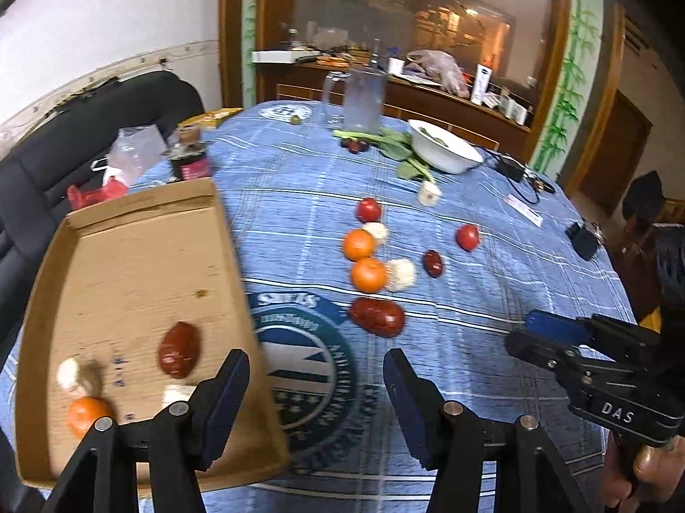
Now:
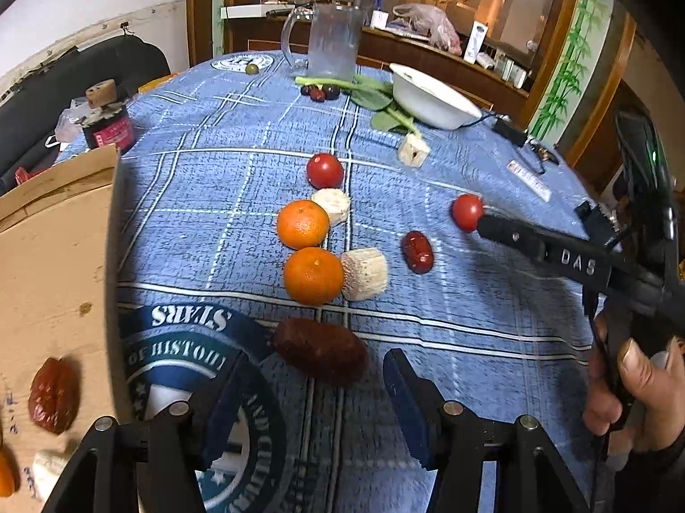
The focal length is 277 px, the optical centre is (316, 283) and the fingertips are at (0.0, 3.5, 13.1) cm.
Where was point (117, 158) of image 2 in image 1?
[217, 190]
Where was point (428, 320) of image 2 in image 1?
[441, 305]
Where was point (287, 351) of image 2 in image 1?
[355, 320]
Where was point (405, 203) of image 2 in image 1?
[423, 232]
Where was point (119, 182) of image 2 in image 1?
[221, 209]
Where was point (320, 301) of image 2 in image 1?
[373, 292]
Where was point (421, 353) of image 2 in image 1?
[437, 324]
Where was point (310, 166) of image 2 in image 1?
[359, 207]
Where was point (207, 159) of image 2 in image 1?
[281, 197]
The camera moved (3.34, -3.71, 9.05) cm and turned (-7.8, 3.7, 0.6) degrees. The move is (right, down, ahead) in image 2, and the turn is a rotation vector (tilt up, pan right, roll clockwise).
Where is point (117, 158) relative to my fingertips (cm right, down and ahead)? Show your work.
Match in image 1: (217, 190)
Lens distortion: too large to triangulate
Depth ≈ 16.5 cm
Right of the camera ≈ -16.2 cm
Down from the camera ≈ -10.2 cm
From the fingertips = (right, down, depth) - fingertips = (-16.2, -10.2, 16.5) - (0.0, 3.5, 13.1) = (-16.2, -13.7, 3.4) cm
If I closed now, would that point be between the fingertips? no
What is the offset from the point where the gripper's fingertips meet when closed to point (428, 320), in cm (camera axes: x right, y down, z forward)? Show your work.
Match in image 1: (441, 305)
Lens distortion: small
With the camera's turn undone = (441, 305) rotated by (7.8, -3.7, -0.6) degrees = (420, 266)
Disparity in y = 266 - 320 = -54 px
Pixels from centre = 266 - 283 = -17 px
Depth = (focal length · move down - pixels from centre · move ahead) / disparity = (277 · (-3.71) - (-17) · 9.05) / (-54) = (-1027.67 - (-153.85)) / (-54) = -873.82 / (-54) = 16.2 cm
Right of the camera ≈ 7.0 cm
Down from the camera ≈ 2.3 cm
From the fingertips = (right, down, depth) - fingertips = (7.0, 2.3, 16.2) - (0.0, 3.5, 13.1) = (7.0, -1.2, 3.1) cm
If I closed now, would that point be between the fingertips? no
